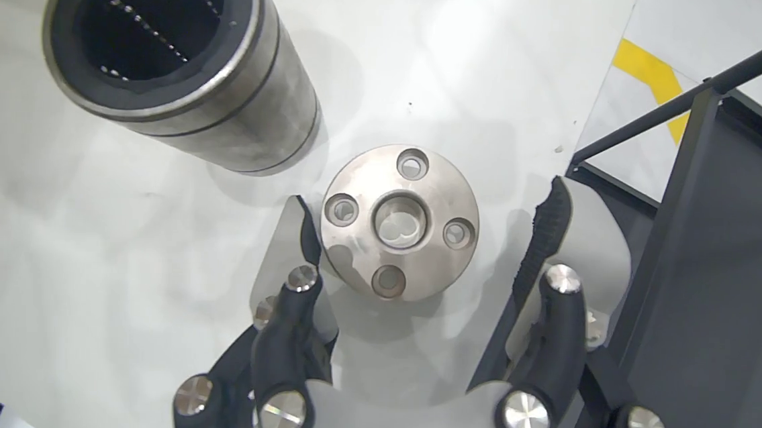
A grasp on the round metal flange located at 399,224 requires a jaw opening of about 5.4cm.
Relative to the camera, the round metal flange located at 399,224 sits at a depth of 11.3cm.
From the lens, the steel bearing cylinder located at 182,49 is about 10.1cm away.
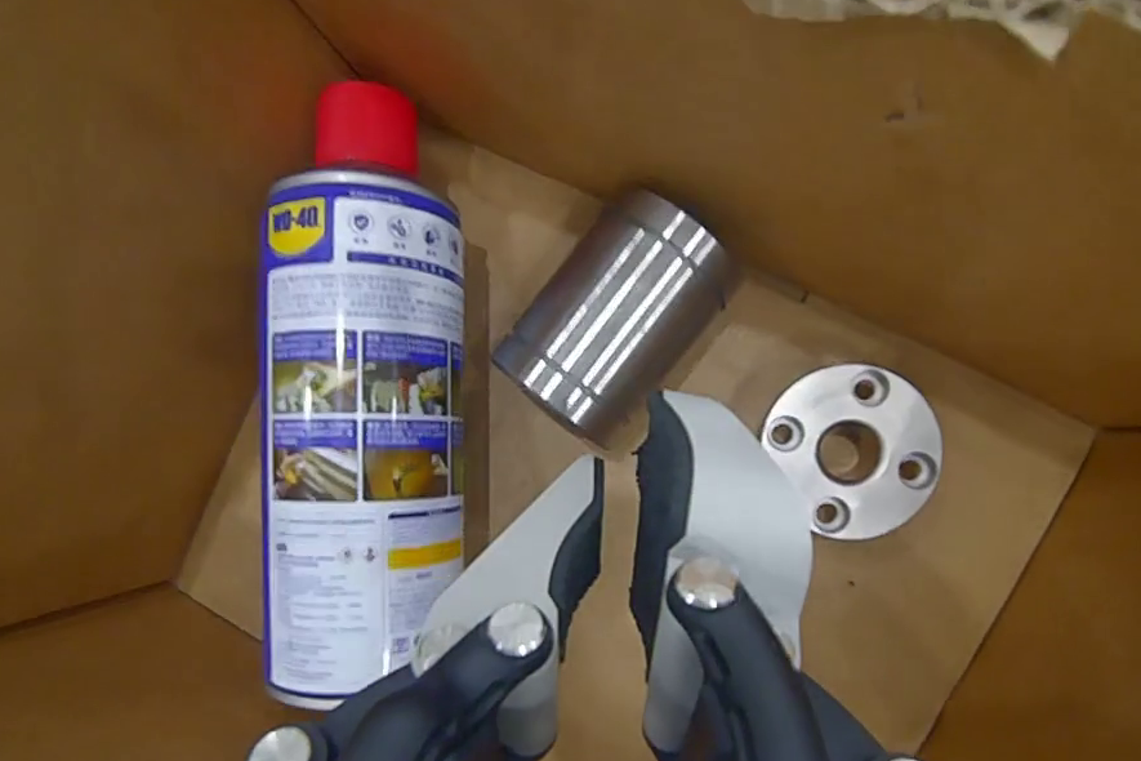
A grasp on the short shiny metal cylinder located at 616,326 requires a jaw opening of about 4.7cm.
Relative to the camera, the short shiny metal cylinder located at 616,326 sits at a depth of 18.3cm.
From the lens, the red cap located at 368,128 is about 19.4cm away.
